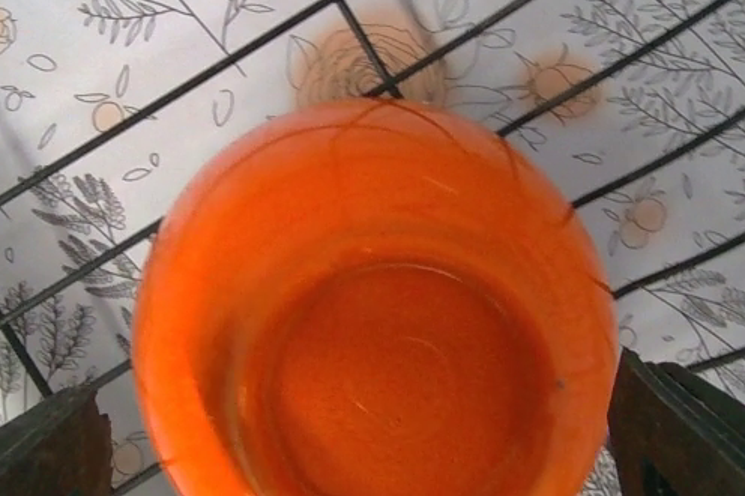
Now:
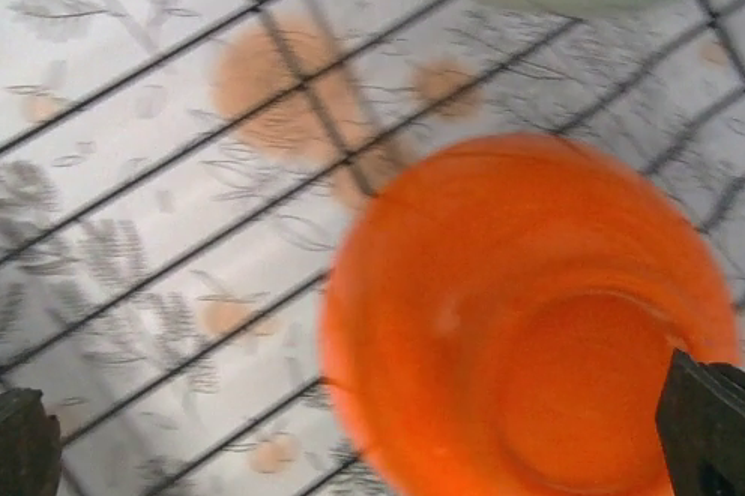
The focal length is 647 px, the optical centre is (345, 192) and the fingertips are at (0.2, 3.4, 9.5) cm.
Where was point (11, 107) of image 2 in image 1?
[76, 117]
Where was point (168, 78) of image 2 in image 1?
[243, 82]
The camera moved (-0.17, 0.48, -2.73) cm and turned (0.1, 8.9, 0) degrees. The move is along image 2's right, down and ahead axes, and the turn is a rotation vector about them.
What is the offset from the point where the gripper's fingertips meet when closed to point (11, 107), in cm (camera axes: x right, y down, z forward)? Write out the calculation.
Match in image 1: (76, 117)
Lens distortion: small
Corrected for the turn = (76, 117) rotated by (-0.1, -8.9, 0) degrees = (-51, 112)
Shift in x = -51 - 11 = -62 px
Pixels from centre = -51 - 345 = -396 px
Depth = (focal length * move right - pixels from centre * move ahead) / shift = (647 * (-0.17) - (-396) * (-2.73)) / (-62) = (-109.99 - 1081.08) / (-62) = -1191.07 / (-62) = 19.2 cm
Right of the camera = (x - centre x) * depth / focal length = (11 - 345) * 19.2 / 647 = -9.9 cm
Down from the camera = (y - centre y) * depth / focal length = (107 - 192) * 19.2 / 647 = -2.5 cm
From the fingertips = (right, down, depth) - fingertips = (-9.9, -2.5, 19.2) - (0.2, 3.4, 9.5) = (-10.1, -5.9, 9.7) cm
Is that point where the fingertips would close? no
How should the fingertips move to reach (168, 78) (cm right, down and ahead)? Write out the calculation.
Match in image 1: (243, 82)
Lens distortion: small
Corrected for the turn = (243, 82) rotated by (-0.1, -8.9, 0) degrees = (137, 79)
Shift in x = 137 - 168 = -31 px
Pixels from centre = 137 - 345 = -208 px
Depth = (focal length * move right - pixels from centre * move ahead) / shift = (647 * (-0.17) - (-208) * (-2.73)) / (-31) = (-109.99 - 567.84) / (-31) = -677.83 / (-31) = 21.9 cm
Right of the camera = (x - centre x) * depth / focal length = (168 - 345) * 21.9 / 647 = -6.0 cm
Down from the camera = (y - centre y) * depth / focal length = (78 - 192) * 21.9 / 647 = -3.9 cm
From the fingertips = (right, down, depth) - fingertips = (-6.0, -3.9, 21.9) - (0.2, 3.4, 9.5) = (-6.2, -7.3, 12.4) cm
Is that point where the fingertips would close? no
